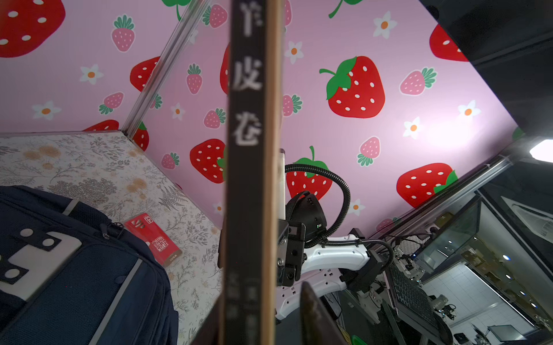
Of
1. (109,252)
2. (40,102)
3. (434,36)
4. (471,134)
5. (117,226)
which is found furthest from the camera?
(471,134)

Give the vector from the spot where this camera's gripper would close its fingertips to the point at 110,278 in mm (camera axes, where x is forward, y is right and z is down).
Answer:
(265, -295, 120)

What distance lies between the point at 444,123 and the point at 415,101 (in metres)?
0.110

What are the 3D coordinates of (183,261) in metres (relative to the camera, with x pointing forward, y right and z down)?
(0.576, -0.254, 0.226)

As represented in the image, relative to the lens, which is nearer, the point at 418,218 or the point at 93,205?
the point at 93,205

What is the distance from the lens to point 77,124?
62.0 centimetres

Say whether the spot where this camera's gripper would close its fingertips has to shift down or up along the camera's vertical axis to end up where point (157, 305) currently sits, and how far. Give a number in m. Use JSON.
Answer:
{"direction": "down", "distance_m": 0.179}

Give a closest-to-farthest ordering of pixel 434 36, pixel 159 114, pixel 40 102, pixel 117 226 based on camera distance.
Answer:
pixel 117 226, pixel 40 102, pixel 434 36, pixel 159 114

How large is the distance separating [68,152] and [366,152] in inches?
35.84

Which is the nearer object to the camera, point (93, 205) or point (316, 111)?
point (93, 205)

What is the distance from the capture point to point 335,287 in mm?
442

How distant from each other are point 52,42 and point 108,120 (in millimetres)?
291

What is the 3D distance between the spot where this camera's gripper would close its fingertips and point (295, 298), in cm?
45.1

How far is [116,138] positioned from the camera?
71.5cm

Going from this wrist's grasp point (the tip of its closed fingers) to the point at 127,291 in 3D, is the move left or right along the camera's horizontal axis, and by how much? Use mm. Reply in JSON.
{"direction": "left", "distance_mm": 260}

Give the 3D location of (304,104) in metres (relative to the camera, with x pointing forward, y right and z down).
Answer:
(0.657, 0.121, -0.243)

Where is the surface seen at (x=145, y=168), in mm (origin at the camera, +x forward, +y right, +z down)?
(714, -457, -43)

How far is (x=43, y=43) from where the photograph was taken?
42.8cm

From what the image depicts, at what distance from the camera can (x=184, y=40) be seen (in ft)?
2.239

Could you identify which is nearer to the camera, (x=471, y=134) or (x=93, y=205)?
(x=93, y=205)

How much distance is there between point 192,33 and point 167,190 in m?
0.530

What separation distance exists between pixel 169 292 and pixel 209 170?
448 mm

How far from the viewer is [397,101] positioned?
0.603 meters

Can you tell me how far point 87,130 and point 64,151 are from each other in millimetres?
154

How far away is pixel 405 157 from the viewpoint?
640 mm

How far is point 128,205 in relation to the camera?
57.1cm

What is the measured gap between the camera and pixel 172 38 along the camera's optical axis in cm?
67.1
